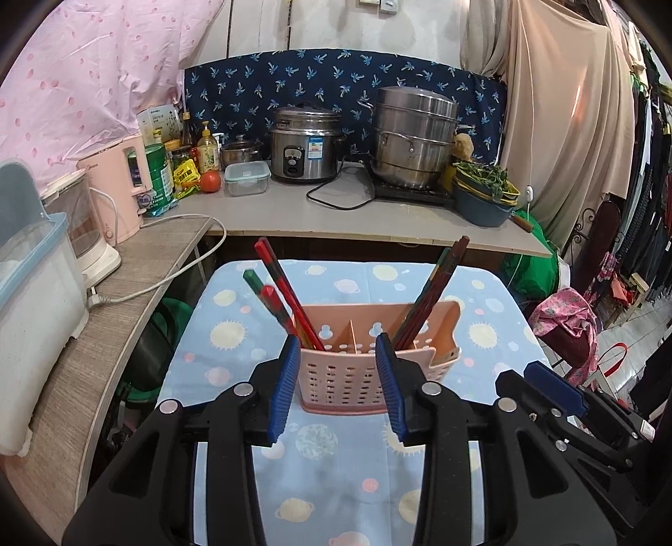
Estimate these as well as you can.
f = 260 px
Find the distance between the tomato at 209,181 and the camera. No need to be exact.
about 75 centimetres
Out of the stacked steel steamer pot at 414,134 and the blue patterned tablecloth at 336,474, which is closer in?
the blue patterned tablecloth
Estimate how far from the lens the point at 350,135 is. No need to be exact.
about 102 centimetres
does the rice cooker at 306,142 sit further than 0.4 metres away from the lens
yes
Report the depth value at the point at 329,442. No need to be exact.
about 28 centimetres
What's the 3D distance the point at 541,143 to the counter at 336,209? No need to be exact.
about 101 centimetres
